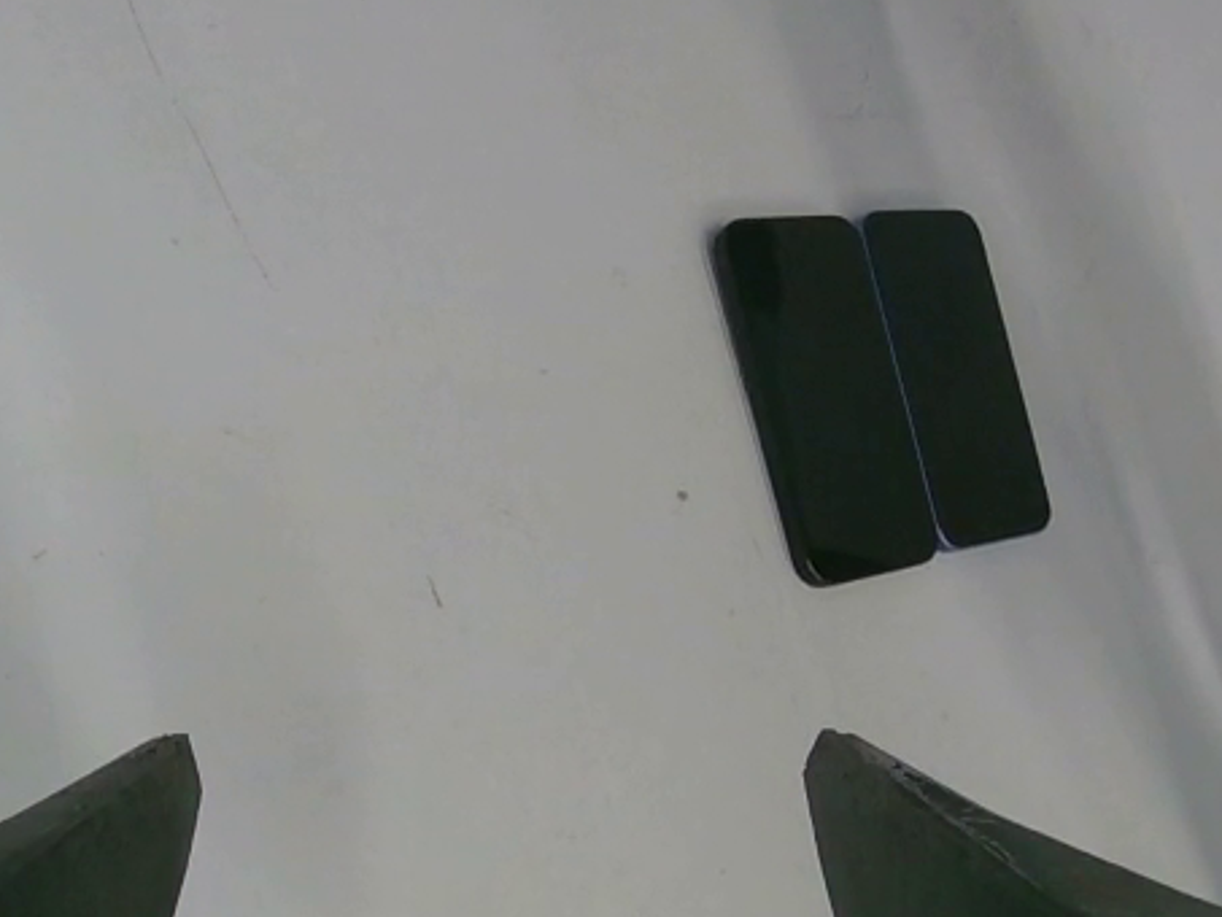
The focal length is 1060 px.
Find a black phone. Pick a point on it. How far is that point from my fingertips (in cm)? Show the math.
Where the fingertips would meet: at (497, 738), depth ≈ 14.9 cm
Black phone: at (810, 341), depth ≈ 41.4 cm
Forward = object depth − fingertip depth = 41.4 − 14.9 = 26.5 cm
Right of the fingertips ≈ 12.0 cm
Down from the fingertips ≈ -12.5 cm
Distance = √(forward² + right² + down²) = √(26.5² + 12.0² + (-12.5)²) = 31.7 cm
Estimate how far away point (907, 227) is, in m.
0.446
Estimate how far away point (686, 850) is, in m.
0.364
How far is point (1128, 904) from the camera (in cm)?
8.5
